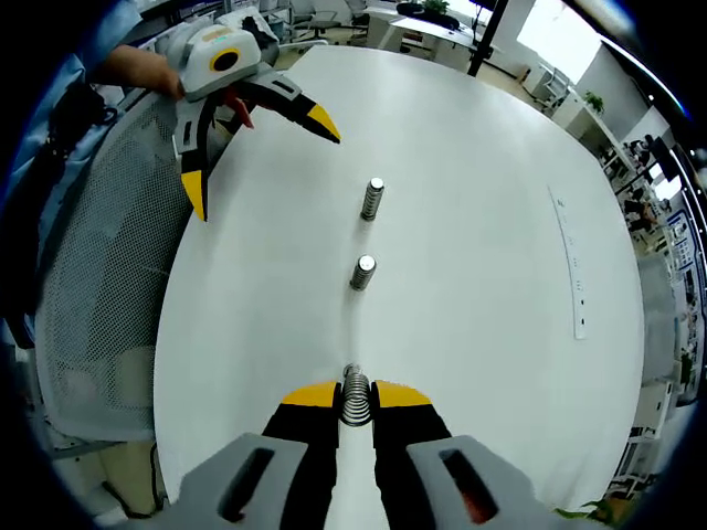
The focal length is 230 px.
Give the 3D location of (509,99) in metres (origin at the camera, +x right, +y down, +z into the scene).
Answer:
(0.463, -0.529, 0.444)

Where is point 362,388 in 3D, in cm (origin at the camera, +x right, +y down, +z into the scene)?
(0.3, 5.9, 10.9)

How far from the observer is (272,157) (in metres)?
0.27

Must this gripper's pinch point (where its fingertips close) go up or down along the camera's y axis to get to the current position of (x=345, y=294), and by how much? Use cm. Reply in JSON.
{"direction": "up", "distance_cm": 4.2}

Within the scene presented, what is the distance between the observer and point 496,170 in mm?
308

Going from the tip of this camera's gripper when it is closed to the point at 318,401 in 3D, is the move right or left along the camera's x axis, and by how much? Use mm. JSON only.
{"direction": "left", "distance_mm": 19}

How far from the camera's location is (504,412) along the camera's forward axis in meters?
0.20

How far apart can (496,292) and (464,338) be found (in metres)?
0.07

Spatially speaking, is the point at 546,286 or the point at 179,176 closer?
the point at 179,176

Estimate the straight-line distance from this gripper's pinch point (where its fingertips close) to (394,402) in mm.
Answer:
46

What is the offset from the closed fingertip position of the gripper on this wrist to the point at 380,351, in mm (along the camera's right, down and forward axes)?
(17, 12, 85)

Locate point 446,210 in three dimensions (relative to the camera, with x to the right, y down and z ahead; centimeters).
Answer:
(11.0, -7.8, 26.7)

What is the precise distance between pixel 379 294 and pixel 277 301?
9.9 cm

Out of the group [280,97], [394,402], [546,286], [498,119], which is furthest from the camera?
[498,119]

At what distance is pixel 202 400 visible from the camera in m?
0.17

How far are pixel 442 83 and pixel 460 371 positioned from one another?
60.0cm

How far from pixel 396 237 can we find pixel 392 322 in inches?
3.57

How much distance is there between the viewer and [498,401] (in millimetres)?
203

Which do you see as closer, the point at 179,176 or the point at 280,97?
the point at 280,97

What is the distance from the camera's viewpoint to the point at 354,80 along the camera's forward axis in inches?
13.83

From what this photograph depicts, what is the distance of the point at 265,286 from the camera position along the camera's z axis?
216mm

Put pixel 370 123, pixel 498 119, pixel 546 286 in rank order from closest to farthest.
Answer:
pixel 546 286 < pixel 370 123 < pixel 498 119

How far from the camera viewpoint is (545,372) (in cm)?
21.6

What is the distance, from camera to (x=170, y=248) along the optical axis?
0.23 meters

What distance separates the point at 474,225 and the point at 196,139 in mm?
322

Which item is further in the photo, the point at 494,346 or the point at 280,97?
the point at 494,346

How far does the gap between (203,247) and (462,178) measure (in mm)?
346
